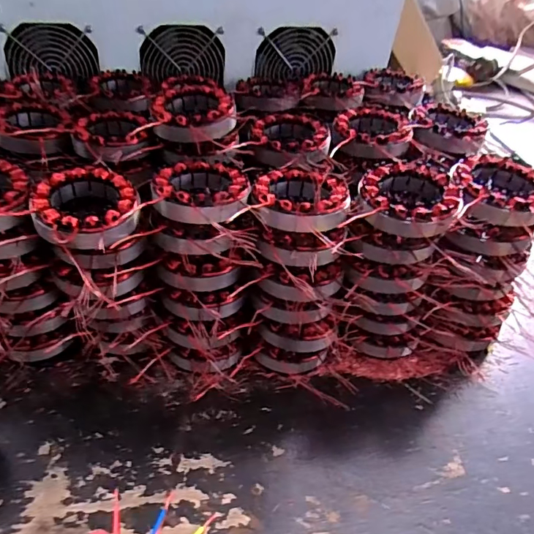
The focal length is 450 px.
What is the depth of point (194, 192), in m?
0.40
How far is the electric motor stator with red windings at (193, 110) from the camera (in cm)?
46.7
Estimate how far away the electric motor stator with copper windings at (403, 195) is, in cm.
41.5
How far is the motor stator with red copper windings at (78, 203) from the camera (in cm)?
38.4
